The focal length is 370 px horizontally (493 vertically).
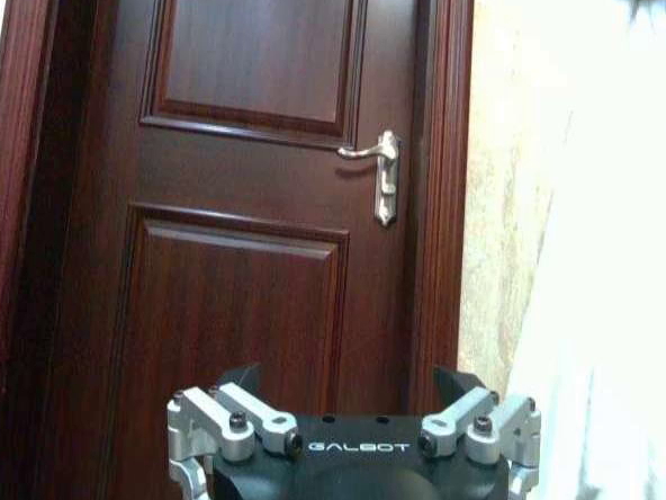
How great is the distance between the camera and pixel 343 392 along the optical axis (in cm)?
70.6

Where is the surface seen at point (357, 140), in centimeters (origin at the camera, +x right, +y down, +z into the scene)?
(4.9, -16.6, 74.6)

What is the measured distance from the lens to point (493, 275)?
0.64 m

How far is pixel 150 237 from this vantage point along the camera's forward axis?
0.71 m

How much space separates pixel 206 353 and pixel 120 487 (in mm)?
240

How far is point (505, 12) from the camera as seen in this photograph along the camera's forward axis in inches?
26.69

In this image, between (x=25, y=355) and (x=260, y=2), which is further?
(x=260, y=2)

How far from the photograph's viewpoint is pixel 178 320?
2.300 ft

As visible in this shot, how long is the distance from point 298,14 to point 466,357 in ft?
1.98

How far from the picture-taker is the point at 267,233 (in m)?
0.72

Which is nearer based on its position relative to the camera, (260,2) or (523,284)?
(523,284)

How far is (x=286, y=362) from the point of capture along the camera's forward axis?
705 millimetres

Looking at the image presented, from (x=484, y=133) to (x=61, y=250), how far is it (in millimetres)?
799

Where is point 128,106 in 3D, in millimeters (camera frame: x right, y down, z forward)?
(-408, -215, 730)

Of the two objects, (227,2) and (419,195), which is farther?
(227,2)

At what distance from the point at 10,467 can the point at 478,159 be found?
89.7 centimetres

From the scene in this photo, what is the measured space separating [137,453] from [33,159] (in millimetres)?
431

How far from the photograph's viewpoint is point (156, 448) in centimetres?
68.3

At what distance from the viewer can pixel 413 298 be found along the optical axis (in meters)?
0.64

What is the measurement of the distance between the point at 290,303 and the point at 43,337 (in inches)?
17.71

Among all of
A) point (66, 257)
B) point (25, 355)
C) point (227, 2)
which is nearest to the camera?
point (25, 355)

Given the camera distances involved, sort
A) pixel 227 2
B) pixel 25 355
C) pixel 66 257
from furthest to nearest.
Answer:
pixel 227 2 → pixel 66 257 → pixel 25 355

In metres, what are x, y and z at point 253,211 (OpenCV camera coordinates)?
(-0.156, -0.057, 0.724)
